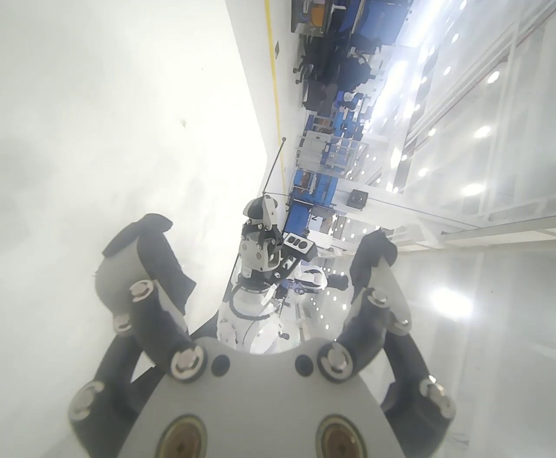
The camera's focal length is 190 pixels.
Query: Say the depth of the point at (353, 228). (in metres) Tell me briefly.
Result: Depth: 8.24 meters.
Query: Please tell me the depth of the point at (262, 335) as seen from the camera. (in metres) Tell me briefly.
Result: Depth: 0.35 meters.
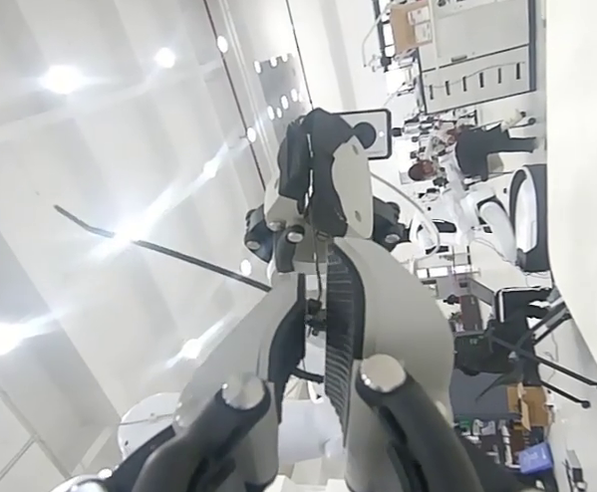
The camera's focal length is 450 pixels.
Query: Say the depth of the point at (170, 295). (in metres) Tell me briefly.
Result: Depth: 7.89 meters.
Query: Please tell me the depth of the point at (517, 360) as seen from the camera. (in metres) Tell me briefly.
Result: Depth: 2.88 meters.
